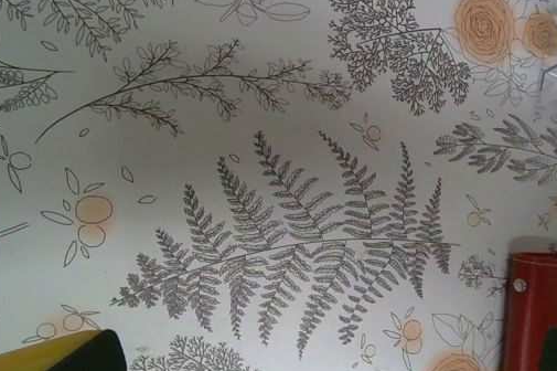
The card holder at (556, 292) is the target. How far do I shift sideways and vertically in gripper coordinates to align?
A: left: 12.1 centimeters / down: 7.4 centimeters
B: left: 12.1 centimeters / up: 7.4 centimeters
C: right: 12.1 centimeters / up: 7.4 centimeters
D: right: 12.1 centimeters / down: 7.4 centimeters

D

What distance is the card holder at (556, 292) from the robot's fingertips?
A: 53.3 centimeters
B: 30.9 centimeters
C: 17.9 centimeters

C

